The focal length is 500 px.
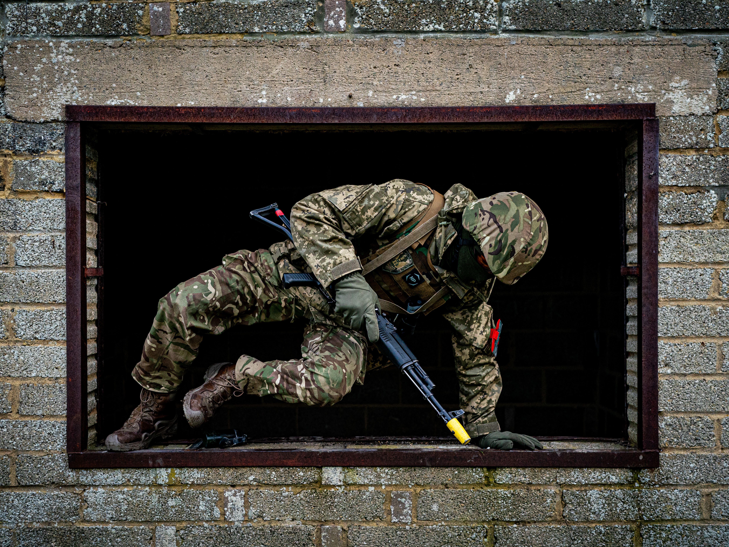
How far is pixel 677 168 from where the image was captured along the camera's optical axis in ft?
7.80

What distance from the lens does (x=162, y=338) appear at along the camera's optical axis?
7.85ft

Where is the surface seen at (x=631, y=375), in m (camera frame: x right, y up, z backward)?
(1.35, -0.52, -2.53)

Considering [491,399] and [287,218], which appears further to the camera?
[287,218]

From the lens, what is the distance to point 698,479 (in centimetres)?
239

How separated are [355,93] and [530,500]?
2.12 metres

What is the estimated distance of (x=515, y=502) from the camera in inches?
94.9

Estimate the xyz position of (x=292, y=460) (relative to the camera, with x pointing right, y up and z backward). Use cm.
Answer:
(-34, -89, -240)

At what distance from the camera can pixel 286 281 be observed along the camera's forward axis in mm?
2449

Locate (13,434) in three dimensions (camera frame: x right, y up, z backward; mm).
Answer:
(-1667, -764, -2394)

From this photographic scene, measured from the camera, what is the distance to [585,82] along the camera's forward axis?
7.84 feet

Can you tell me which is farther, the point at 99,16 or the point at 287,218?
the point at 287,218

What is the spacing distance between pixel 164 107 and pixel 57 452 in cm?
172

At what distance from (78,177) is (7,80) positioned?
0.57 meters

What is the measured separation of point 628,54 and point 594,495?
6.93 feet

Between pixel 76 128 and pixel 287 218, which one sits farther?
pixel 287 218

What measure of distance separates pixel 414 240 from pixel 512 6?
1204mm

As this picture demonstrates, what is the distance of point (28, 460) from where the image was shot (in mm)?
2391

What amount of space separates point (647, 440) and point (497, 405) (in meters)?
1.69

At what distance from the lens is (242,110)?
7.80 feet

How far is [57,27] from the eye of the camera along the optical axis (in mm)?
2387
